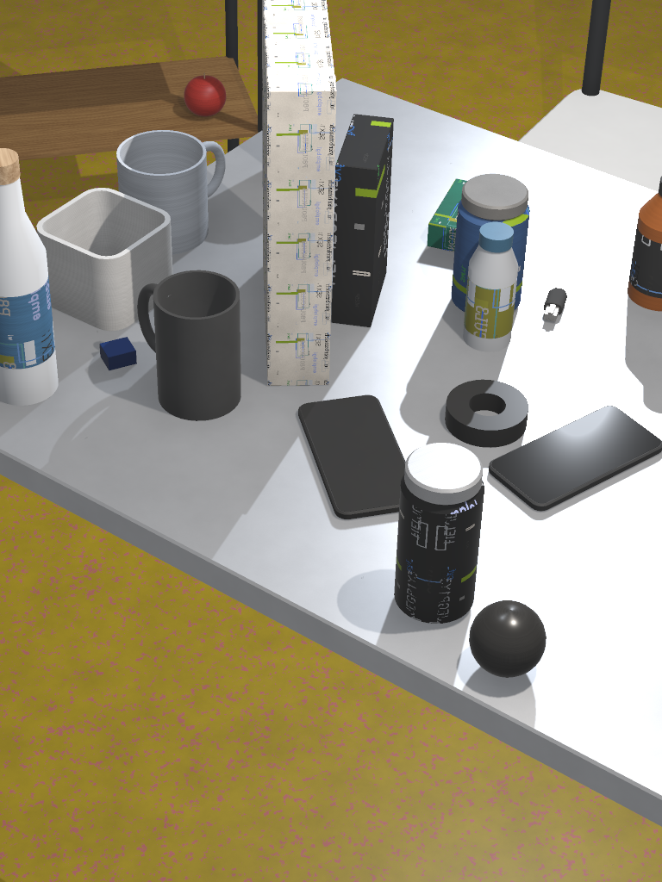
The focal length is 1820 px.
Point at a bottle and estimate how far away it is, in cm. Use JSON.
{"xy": [491, 289], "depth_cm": 162.4}
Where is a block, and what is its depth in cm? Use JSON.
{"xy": [118, 353], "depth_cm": 162.9}
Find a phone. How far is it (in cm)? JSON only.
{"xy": [575, 457], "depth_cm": 154.0}
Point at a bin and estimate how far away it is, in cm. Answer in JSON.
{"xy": [105, 278], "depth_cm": 164.4}
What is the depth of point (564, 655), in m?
1.37
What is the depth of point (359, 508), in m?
1.48
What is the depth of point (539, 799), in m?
2.35
